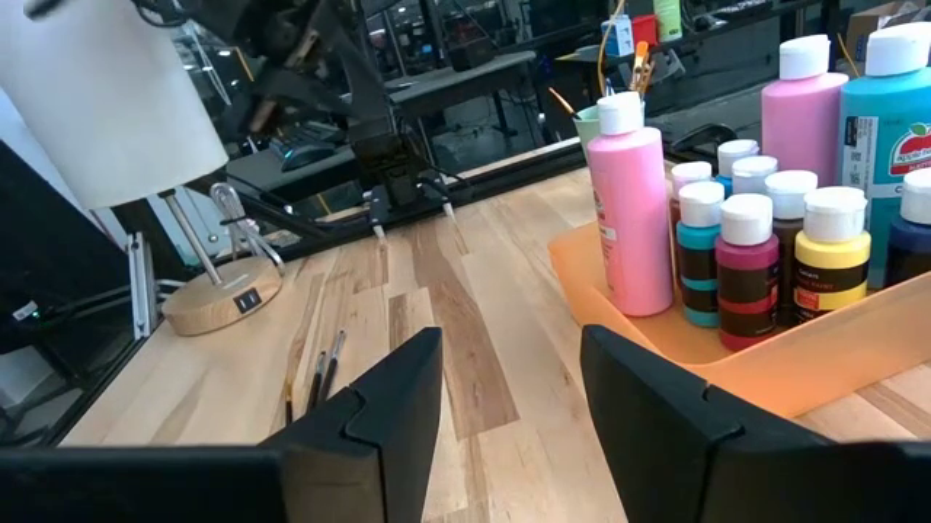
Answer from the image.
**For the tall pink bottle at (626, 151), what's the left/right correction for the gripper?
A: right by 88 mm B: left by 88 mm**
A: right by 88 mm

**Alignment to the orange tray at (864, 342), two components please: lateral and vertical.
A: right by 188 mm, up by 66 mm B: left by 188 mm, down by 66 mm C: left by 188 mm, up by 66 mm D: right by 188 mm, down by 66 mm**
D: right by 188 mm, down by 66 mm

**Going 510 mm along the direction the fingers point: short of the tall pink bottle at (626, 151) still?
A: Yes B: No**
B: No

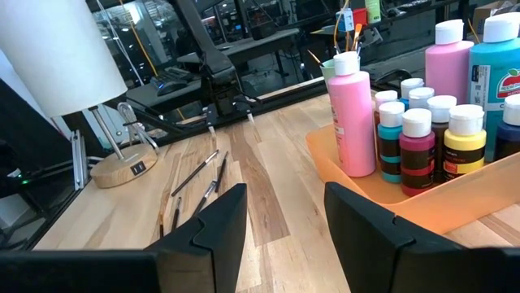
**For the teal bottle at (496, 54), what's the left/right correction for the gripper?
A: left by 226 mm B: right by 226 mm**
B: right by 226 mm

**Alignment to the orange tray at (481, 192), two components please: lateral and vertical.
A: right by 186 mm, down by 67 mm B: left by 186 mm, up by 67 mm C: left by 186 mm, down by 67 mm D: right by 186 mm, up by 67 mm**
A: right by 186 mm, down by 67 mm

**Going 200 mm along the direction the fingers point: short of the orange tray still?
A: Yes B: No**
B: No

